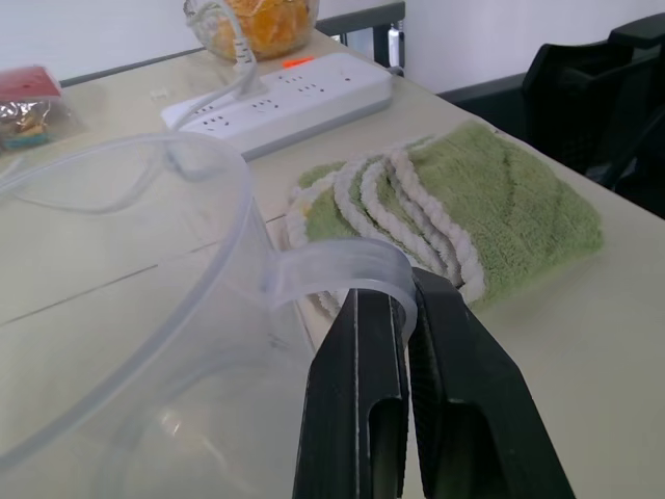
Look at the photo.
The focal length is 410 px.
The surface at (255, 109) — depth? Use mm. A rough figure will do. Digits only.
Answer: 325
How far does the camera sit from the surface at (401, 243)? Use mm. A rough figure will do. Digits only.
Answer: 205
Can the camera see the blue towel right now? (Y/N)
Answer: N
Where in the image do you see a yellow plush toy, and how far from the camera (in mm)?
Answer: Not visible
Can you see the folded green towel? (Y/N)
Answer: Y
